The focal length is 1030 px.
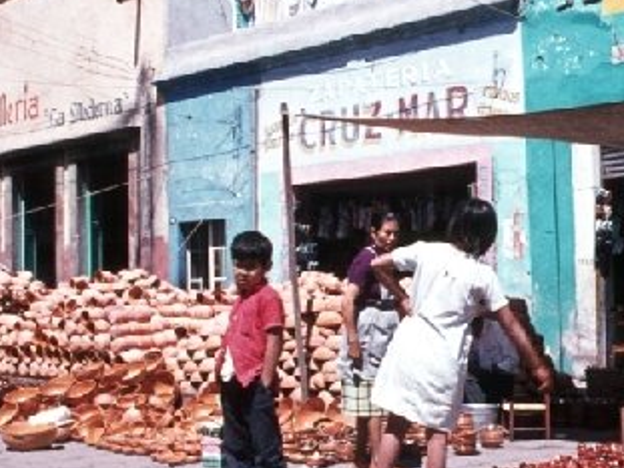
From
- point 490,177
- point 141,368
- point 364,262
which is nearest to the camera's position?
point 364,262

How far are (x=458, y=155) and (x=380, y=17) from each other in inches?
86.4

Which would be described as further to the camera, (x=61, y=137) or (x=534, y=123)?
(x=61, y=137)

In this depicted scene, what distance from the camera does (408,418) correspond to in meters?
5.29

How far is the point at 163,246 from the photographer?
15772 millimetres

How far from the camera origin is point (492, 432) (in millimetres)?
8057

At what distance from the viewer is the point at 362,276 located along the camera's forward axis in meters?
6.61

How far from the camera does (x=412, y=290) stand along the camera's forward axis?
5.41 metres

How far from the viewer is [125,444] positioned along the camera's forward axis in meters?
8.00

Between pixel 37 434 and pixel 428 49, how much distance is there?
6.68 metres

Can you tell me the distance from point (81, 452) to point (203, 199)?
290 inches

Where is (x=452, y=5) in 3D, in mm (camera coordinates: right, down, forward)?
(1632, -2663, 12059)

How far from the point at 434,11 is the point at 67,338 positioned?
568cm

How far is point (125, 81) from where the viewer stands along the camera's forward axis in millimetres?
16463

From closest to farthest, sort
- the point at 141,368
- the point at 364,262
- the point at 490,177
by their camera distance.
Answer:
the point at 364,262, the point at 141,368, the point at 490,177

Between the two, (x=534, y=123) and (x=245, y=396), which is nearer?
(x=245, y=396)

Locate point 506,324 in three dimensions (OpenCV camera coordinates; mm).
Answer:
(955, 443, 5111)

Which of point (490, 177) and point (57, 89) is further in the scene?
point (57, 89)

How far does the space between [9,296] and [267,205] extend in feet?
11.9

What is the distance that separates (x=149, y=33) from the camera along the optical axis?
16095 mm

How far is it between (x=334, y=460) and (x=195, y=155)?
8569 mm

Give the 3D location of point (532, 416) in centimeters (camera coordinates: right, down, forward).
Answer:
(181, 150, 854)

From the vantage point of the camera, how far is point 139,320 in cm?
1054
